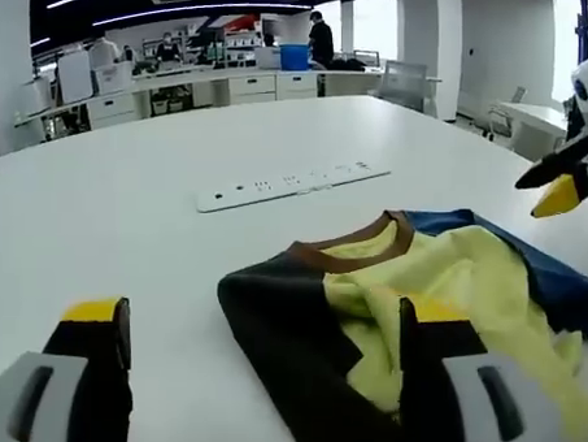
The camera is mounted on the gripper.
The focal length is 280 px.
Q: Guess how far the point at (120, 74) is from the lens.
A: Approx. 1530 millimetres
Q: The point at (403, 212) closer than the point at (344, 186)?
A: Yes
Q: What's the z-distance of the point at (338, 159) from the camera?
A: Approx. 458 millimetres
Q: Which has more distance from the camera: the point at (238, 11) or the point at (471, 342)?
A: The point at (238, 11)
